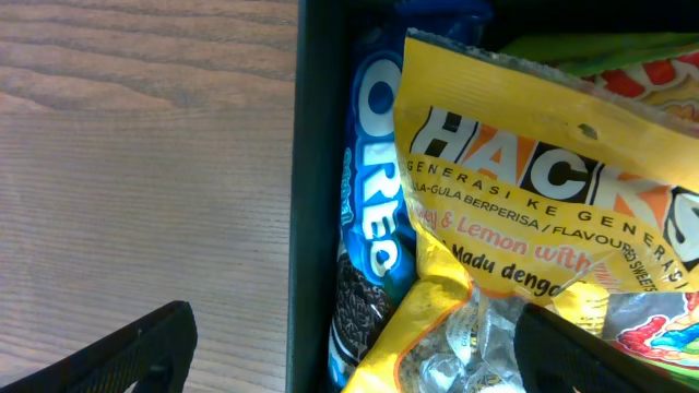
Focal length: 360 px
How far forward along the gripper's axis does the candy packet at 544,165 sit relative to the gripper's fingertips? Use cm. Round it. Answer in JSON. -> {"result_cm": 3}
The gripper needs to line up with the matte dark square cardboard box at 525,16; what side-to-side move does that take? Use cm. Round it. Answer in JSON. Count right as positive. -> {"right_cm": 8}
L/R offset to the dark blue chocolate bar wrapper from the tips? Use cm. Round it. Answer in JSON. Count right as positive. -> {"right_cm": 1}
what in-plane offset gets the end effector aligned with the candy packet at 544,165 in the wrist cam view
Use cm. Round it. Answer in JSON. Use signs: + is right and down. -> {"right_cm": 6, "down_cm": -4}
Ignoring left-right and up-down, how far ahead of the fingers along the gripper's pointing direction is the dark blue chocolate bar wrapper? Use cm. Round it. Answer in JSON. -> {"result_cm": 4}
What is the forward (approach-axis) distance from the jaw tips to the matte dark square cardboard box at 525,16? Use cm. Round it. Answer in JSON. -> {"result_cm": 10}
